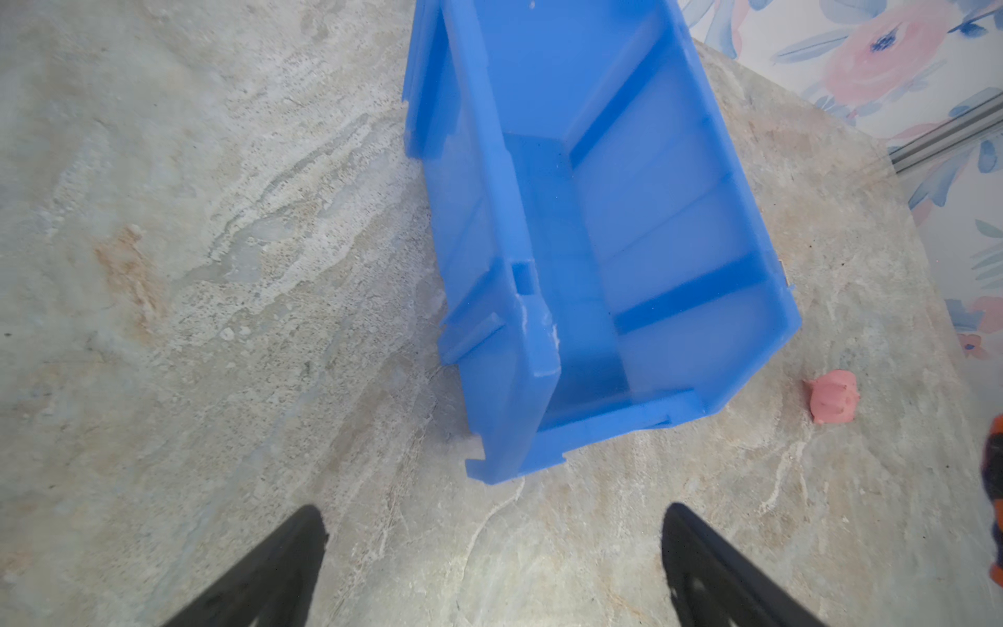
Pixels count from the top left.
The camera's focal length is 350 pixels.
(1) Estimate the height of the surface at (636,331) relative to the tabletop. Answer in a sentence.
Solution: Relative to the tabletop, the height of the surface at (636,331) is 2.0 cm.
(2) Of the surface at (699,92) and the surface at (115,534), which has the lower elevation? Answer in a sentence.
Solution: Of the surface at (699,92) and the surface at (115,534), the surface at (115,534) is lower.
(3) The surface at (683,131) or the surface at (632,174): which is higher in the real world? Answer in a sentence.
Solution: Of the surface at (683,131) and the surface at (632,174), the surface at (683,131) is higher.
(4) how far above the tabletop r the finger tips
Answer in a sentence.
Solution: To bring its tips level with the tabletop, the hand must descend 11.0 cm.
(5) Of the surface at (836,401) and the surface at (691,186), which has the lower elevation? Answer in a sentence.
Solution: The one that's lower is the surface at (836,401).
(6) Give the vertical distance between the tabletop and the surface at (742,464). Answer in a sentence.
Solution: The surface at (742,464) is 0.0 cm above the tabletop.
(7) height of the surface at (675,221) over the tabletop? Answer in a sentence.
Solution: Relative to the tabletop, the height of the surface at (675,221) is 7.2 cm.
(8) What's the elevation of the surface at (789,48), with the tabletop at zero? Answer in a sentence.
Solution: Measured up from the tabletop, the surface at (789,48) is at 2.7 cm.
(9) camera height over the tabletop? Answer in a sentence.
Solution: The lens's height over the tabletop is 20.8 cm.
